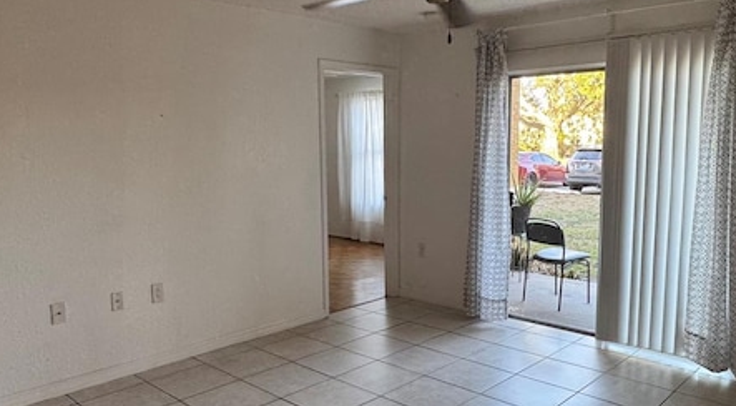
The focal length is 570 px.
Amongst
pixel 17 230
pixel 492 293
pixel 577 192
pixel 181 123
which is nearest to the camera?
pixel 17 230

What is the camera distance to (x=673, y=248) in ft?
11.3

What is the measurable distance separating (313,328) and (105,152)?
1.93 metres

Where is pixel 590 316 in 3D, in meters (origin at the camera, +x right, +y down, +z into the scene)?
(1.79, 0.92, 4.51)

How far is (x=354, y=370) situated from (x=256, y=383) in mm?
588

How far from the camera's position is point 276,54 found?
162 inches

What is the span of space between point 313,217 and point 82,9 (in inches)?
81.3

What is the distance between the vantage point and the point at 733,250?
3.10 m

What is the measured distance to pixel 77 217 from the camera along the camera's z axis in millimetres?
3312

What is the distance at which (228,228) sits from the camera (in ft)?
13.1

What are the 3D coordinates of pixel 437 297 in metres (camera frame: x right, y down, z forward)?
(0.61, 0.82, 4.96)

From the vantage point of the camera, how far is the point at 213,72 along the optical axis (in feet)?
12.5

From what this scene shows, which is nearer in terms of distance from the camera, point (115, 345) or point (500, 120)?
point (115, 345)

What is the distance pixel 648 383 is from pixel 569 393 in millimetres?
516

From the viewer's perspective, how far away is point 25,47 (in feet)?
10.1

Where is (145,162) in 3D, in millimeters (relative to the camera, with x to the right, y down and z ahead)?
(-1343, -248, 3552)

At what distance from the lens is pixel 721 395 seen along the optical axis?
3.02m

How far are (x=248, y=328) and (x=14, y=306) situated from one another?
1482 mm

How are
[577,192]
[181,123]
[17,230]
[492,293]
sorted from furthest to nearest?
[577,192] → [492,293] → [181,123] → [17,230]

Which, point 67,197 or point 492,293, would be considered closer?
point 67,197

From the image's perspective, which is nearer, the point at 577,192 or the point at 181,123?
the point at 181,123

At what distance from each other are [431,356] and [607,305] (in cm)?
125

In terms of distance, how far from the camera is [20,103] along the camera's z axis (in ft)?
10.1
